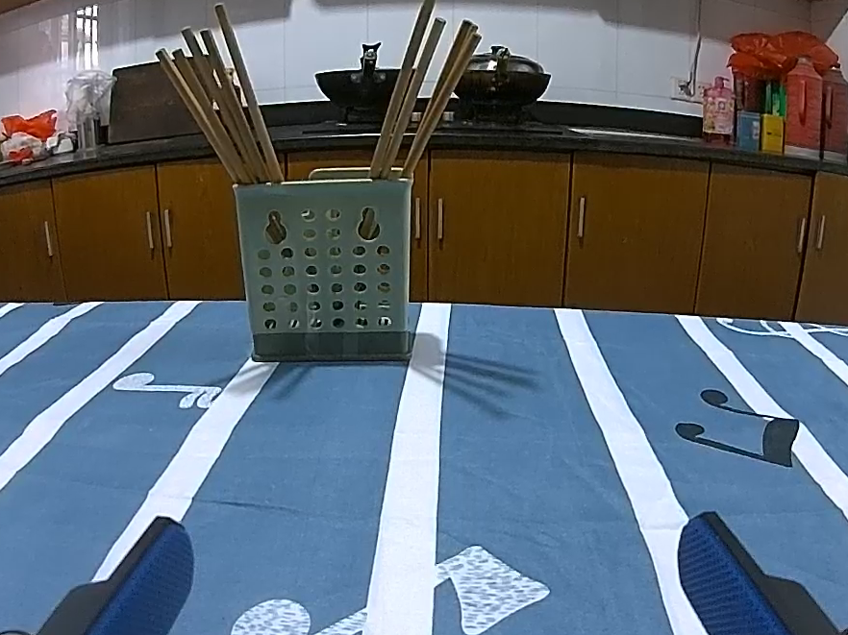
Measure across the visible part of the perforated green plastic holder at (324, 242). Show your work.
Actual size ≈ 12.9 cm
Edges: (242, 265), (408, 263)
Size in the image = √((408 - 242)² + (265 - 263)²) = 166 px
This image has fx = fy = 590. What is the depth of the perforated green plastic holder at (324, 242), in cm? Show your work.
Distance = focal length · actual size / size in the image = 590 · 12.9 / 166 = 45.8 cm
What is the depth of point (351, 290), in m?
0.45
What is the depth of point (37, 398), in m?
0.39
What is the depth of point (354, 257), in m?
0.44
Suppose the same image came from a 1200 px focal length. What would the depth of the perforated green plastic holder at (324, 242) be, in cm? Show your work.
Distance = focal length · actual size / size in the image = 1200 · 12.9 / 166 = 93.3 cm
